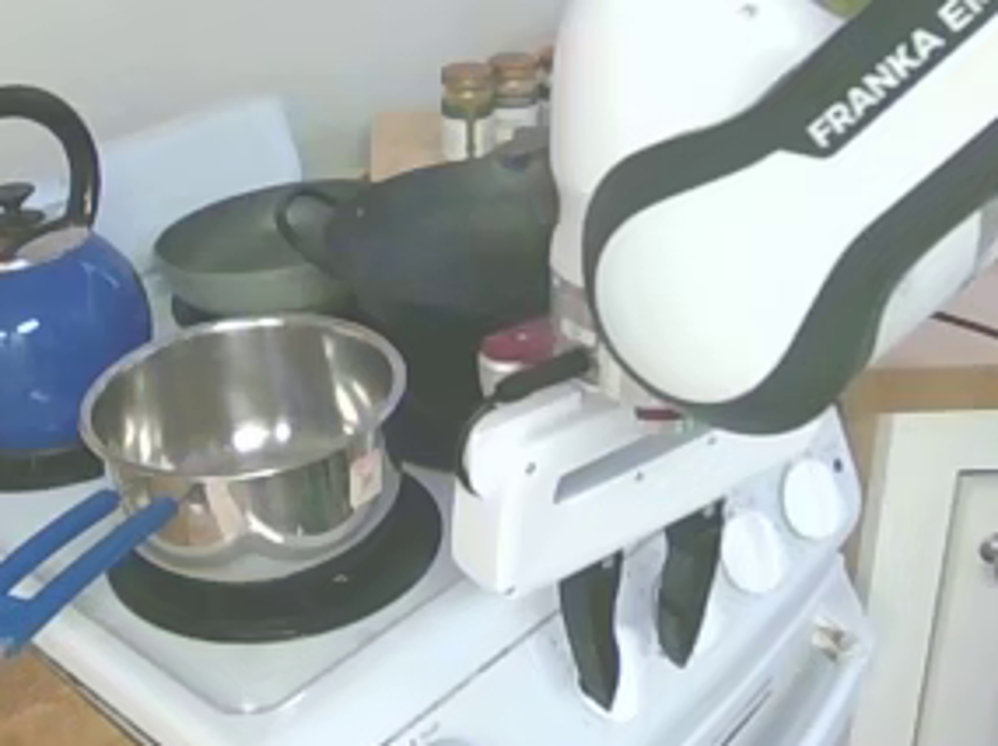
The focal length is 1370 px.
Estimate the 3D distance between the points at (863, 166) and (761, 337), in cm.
5.9
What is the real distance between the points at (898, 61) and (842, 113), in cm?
2.1
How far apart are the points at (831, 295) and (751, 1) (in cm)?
14.6
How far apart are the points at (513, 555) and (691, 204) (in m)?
0.205
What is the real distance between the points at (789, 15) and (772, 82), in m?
0.024
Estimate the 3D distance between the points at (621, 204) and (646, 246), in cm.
1.8
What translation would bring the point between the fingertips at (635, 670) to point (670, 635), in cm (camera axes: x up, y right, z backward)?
1.6, 1.8, -0.4
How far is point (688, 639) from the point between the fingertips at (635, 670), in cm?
3.0
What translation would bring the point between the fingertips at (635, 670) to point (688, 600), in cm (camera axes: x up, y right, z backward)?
3.7, 2.2, 1.4
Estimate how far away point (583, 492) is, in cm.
57.2
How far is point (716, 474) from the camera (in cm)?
61.8
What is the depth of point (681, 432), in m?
0.600
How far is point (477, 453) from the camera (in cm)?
55.3
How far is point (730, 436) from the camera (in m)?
0.616
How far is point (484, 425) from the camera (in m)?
0.550
